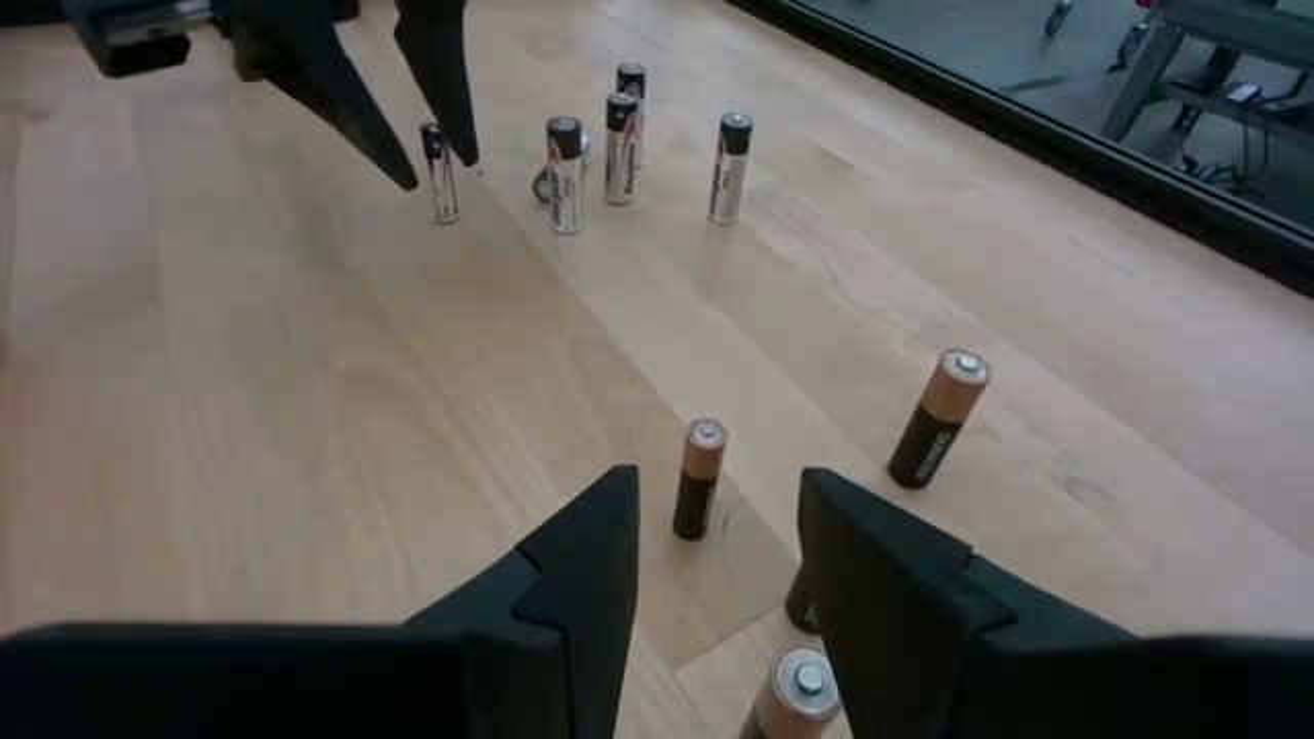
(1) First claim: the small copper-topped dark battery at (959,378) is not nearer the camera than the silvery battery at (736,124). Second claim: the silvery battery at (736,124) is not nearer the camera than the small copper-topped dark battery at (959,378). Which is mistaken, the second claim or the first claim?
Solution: The first claim
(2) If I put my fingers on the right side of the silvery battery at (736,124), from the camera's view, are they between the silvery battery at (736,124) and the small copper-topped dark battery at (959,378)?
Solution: Yes
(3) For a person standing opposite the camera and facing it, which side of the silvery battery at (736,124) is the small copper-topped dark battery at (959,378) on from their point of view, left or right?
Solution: Left
